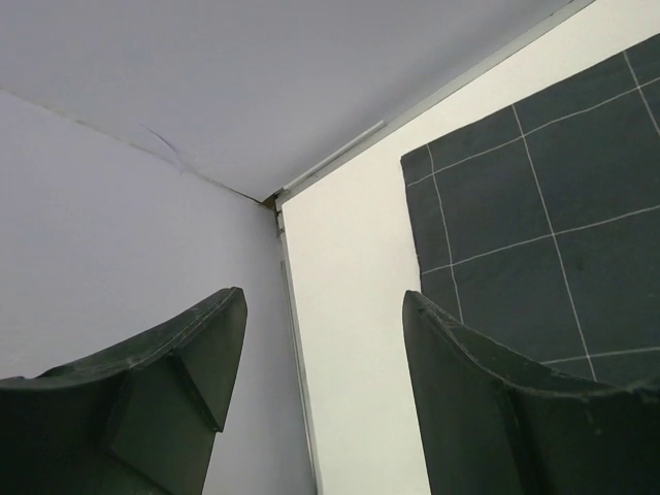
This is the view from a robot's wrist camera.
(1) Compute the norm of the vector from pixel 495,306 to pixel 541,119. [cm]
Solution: approx. 17.1 centimetres
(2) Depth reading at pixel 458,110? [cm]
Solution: approx. 41.5 centimetres
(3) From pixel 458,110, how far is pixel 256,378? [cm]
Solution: approx. 36.2 centimetres
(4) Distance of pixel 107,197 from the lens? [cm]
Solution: approx. 39.8 centimetres
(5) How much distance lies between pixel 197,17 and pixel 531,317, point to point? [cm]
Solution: approx. 37.0 centimetres
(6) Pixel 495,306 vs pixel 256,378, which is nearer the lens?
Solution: pixel 495,306
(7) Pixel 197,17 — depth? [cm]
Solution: approx. 33.7 centimetres
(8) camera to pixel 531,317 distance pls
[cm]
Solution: approx. 31.9 centimetres
